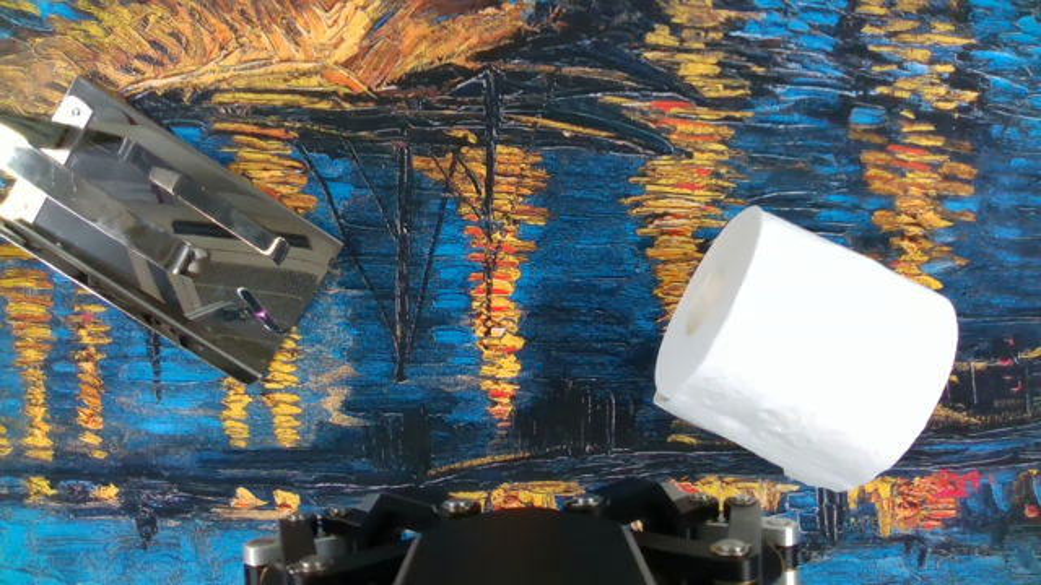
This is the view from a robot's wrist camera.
Q1. Would you say the roll is wider than 70 mm?
A1. Yes

Q2. Say the depth of the roll. Give it in millimetres. Tell me briefly.
A2. Measured from the camera, the roll is 344 mm away.

